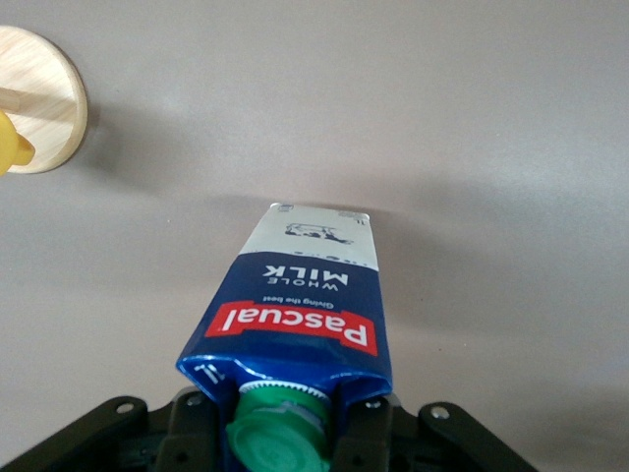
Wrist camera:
**What is the Euclidean distance between the surface at column 176, row 34 and the green cap at column 278, row 440? Tell me briefly.**
355 millimetres

**Depth of the surface at column 504, row 287 from the viewer? Tell me briefly.**
Close to 379 millimetres.

**Give me the range from the camera to the surface at column 162, row 232. Tell me briefly.**
Close to 377 millimetres.

